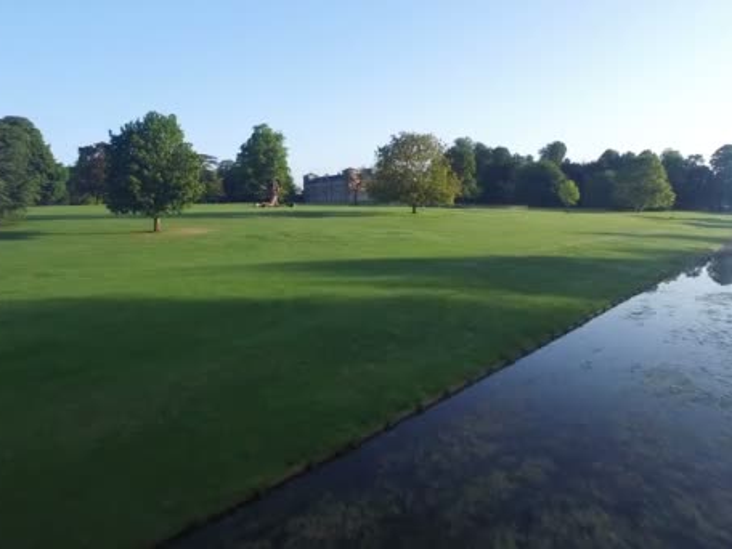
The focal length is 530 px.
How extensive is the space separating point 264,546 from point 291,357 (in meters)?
7.01

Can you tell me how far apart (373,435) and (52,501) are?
5.45 meters

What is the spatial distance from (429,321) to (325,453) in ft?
29.1

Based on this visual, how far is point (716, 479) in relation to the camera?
345 inches

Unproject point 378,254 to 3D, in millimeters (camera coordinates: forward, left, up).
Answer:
(35353, -796, 1325)

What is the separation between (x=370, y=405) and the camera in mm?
11478

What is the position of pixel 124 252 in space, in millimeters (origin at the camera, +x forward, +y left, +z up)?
(35014, 15910, 1424)

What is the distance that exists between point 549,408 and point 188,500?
7796mm

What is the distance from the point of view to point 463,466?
30.6ft

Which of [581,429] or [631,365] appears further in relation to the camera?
[631,365]

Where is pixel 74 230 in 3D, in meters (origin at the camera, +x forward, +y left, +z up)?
(50.44, 27.66, 4.19)

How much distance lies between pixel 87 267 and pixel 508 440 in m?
26.2

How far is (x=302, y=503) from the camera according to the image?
8.22 metres

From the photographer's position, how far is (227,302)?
1997 cm

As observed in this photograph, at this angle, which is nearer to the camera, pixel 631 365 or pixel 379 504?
pixel 379 504

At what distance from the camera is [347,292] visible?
869 inches

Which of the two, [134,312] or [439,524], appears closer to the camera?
[439,524]

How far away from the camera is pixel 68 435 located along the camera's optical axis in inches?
377

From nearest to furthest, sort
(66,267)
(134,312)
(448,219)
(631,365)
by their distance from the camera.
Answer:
(631,365), (134,312), (66,267), (448,219)

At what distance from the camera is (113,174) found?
47.3m

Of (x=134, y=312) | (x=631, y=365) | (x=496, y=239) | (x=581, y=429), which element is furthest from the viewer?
(x=496, y=239)

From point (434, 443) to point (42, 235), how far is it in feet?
156

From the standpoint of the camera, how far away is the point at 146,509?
7628 mm
